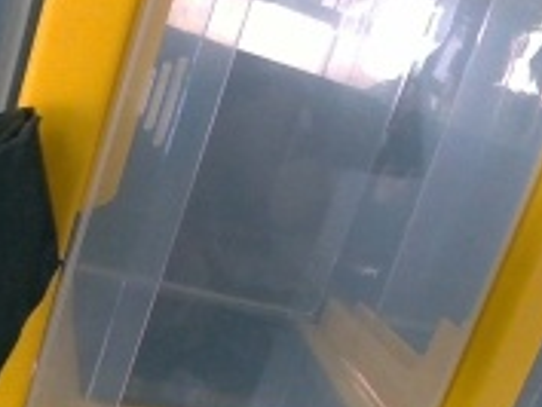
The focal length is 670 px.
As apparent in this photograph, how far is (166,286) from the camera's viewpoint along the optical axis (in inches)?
4.40

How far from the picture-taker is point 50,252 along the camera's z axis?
9.1 cm

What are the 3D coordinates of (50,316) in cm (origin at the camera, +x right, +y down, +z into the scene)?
(-3.4, 1.7, 10.2)

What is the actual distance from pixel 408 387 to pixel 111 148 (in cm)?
7.6

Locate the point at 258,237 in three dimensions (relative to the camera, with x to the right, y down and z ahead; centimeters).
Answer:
(-0.2, 0.6, 11.5)

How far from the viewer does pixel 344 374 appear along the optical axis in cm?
12.8

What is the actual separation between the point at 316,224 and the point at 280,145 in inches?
0.64

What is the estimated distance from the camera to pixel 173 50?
9.9cm

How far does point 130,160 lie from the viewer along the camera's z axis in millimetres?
100

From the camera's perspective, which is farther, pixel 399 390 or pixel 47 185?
pixel 399 390

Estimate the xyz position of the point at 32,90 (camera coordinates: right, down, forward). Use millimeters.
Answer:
(-33, -16, 93)

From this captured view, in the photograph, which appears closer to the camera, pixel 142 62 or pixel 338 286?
pixel 142 62

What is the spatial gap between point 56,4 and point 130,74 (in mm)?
14

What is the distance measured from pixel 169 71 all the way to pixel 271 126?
2.0 cm

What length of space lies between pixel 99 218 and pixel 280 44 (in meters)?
0.040

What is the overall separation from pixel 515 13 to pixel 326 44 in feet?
0.119

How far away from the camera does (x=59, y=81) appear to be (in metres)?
0.094

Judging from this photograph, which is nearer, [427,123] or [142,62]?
[142,62]

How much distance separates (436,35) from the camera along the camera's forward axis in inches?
4.53

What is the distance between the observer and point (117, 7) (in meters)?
0.093

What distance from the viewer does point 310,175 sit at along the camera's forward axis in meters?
0.115
